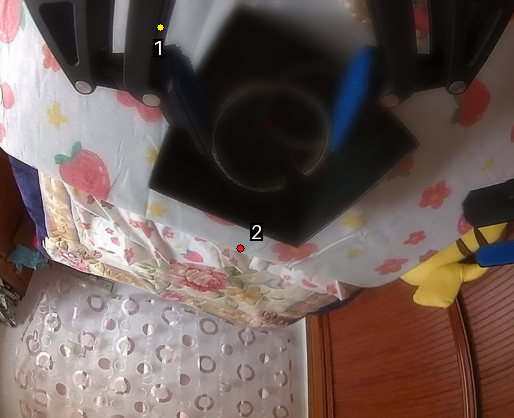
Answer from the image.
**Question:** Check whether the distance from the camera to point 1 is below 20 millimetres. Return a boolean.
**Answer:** False

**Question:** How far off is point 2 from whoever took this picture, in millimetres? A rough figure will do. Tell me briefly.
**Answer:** 304 millimetres.

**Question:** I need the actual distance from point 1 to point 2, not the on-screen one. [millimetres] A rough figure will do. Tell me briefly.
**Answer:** Straight line: 275 millimetres.

